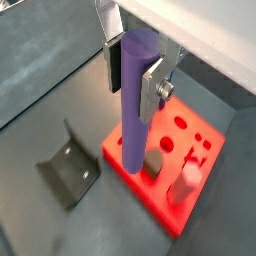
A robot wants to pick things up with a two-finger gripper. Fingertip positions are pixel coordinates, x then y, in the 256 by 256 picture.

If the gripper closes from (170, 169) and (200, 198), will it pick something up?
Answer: Yes

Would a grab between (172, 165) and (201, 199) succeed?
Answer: Yes

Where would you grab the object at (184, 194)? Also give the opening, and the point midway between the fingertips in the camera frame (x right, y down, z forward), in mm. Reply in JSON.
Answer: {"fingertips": [[174, 167], [198, 198]], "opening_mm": 54, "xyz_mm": [109, 74, 279]}

